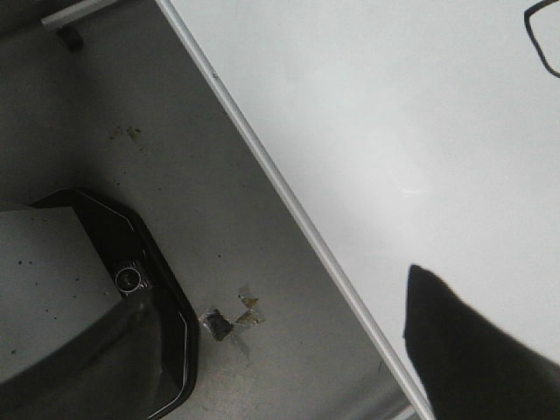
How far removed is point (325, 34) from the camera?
34.8 centimetres

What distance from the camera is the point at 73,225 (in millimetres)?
841

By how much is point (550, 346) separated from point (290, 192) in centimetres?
24.7

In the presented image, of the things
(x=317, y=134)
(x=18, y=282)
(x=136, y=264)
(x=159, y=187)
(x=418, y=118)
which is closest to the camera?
(x=418, y=118)

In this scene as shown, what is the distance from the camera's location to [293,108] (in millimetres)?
395

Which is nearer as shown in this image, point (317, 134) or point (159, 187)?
point (317, 134)

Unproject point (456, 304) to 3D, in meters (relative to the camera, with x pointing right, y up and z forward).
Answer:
(0.040, -0.023, 0.097)

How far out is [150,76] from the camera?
1.160m

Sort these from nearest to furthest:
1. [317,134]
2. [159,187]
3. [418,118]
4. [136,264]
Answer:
1. [418,118]
2. [317,134]
3. [136,264]
4. [159,187]

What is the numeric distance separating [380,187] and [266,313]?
779mm

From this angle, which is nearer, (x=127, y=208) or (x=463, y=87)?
(x=463, y=87)

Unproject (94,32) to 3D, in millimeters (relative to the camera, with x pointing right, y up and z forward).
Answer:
(-488, 448, 1165)

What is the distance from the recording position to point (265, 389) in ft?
3.417

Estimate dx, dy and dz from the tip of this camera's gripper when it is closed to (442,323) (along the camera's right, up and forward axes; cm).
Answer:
(3.2, 0.6, -2.4)

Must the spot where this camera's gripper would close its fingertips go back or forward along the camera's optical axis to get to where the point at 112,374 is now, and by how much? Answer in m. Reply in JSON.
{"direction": "back", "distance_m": 0.031}

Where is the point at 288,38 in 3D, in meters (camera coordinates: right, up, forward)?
(0.010, 0.139, 0.373)

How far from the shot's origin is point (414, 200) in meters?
0.343

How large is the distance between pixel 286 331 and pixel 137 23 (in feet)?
2.978

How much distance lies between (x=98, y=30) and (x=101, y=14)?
0.154 ft

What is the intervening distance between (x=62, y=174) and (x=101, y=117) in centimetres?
17.6

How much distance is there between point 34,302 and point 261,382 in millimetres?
604

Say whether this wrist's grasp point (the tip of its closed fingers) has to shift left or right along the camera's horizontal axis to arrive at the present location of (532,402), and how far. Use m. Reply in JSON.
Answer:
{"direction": "right", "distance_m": 0.034}

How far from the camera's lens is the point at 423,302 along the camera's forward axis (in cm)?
10.2

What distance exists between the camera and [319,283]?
1.101 metres

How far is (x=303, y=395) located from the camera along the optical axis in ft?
3.438

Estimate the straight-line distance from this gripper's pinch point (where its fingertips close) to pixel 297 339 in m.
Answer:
1.005

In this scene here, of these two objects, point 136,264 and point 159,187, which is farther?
point 159,187
